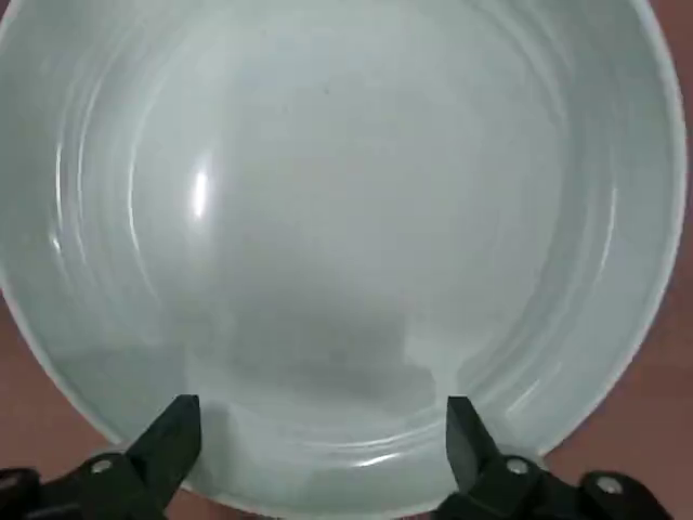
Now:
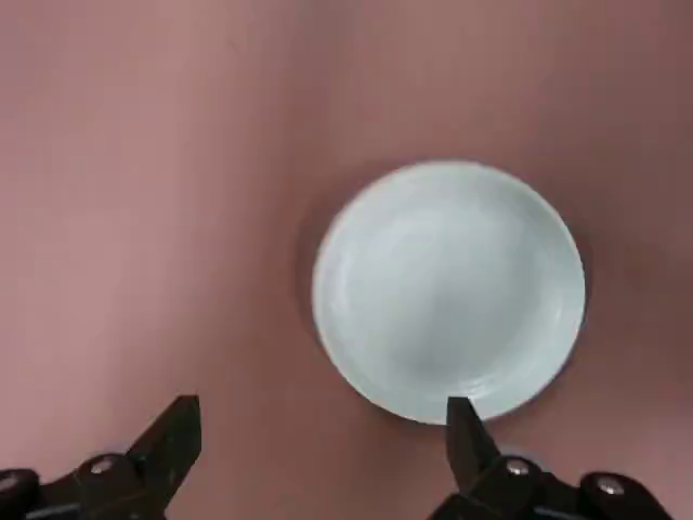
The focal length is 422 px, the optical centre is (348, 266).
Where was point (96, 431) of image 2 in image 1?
out of view
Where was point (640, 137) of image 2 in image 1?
out of view
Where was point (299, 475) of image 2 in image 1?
out of view
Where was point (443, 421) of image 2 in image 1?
[364, 515]
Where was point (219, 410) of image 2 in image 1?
out of view
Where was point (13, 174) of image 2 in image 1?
out of view
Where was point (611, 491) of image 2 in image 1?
on the gripper
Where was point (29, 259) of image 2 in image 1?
out of view
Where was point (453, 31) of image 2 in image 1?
out of view
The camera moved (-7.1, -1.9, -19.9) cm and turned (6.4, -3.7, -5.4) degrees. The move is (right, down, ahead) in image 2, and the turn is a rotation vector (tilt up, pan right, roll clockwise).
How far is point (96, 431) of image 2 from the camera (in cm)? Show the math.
In image 1: out of view, so can't triangulate
Estimated depth: about 39.4 cm
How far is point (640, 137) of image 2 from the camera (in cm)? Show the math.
In image 1: out of view, so can't triangulate
Estimated depth: about 31.5 cm
